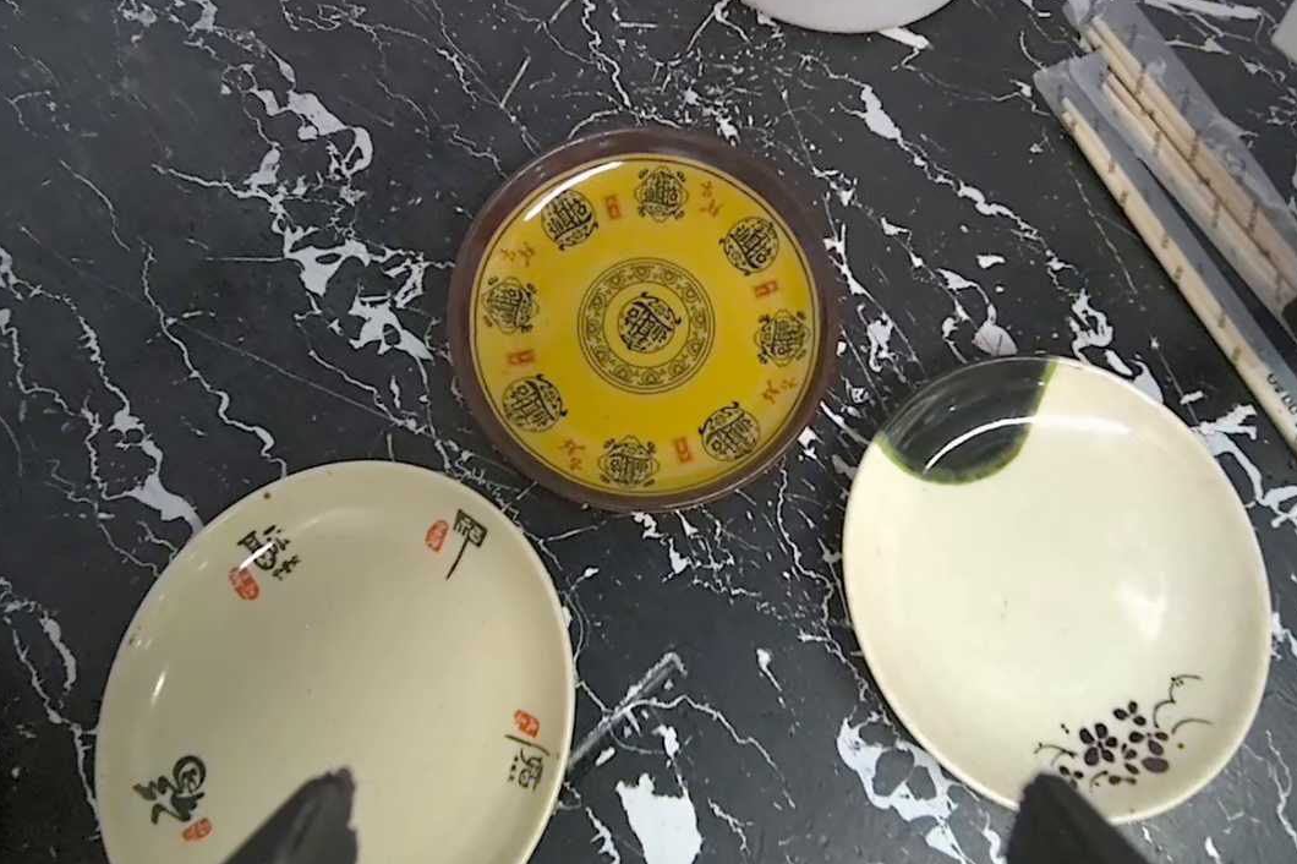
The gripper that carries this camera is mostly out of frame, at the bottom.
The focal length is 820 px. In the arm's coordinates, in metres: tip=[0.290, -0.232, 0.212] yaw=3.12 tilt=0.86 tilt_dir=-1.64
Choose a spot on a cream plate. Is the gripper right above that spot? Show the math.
Cream plate: pixel (354, 633)
Where the gripper would land: (661, 758)
Error right in the image ≈ -0.105 m
Error up in the image ≈ 0.037 m
Image right, in the arm's axes = (cos(yaw), sin(yaw)) = (cos(3.12), sin(3.12)) = (-1.000, 0.022)
Image up, in the arm's axes = (-sin(yaw), cos(yaw)) = (-0.022, -1.000)
Move = error right × image right + error up × image up = -0.105 × (-1.000, 0.022) + 0.037 × (-0.022, -1.000) = (0.104, -0.039) m
New position = tip + move = (0.290, -0.232) + (0.104, -0.039) = (0.394, -0.271) m
Length of the move = √(0.104² + (-0.039)²) = 0.111 m
Lined up (within 0.02 m)? 0.111 ≥ 0.02, so no
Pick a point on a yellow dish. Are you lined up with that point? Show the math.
Yellow dish: pixel (647, 311)
Where the gripper would land: (661, 758)
Error right in the image ≈ -0.007 m
Error up in the image ≈ 0.151 m
Image right, in the arm's axes = (cos(yaw), sin(yaw)) = (cos(3.12), sin(3.12)) = (-1.000, 0.022)
Image up, in the arm's axes = (-sin(yaw), cos(yaw)) = (-0.022, -1.000)
Move = error right × image right + error up × image up = -0.007 × (-1.000, 0.022) + 0.151 × (-0.022, -1.000) = (0.004, -0.151) m
New position = tip + move = (0.290, -0.232) + (0.004, -0.151) = (0.294, -0.383) m
Length of the move = √(0.004² + (-0.151)²) = 0.151 m
Lined up (within 0.02 m)? 0.151 ≥ 0.02, so no
